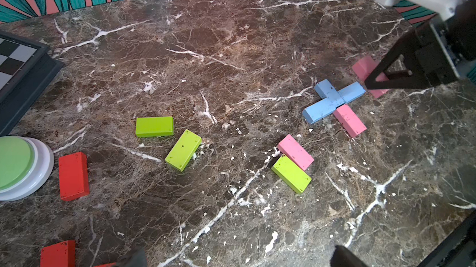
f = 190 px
Please say which way the paired lime green block near [150, 126] must be moved horizontally for it to be centred in this photo.
right
To get the green-topped button over to the paired lime green block near [150, 126], would it have to go right or left in the image?
right
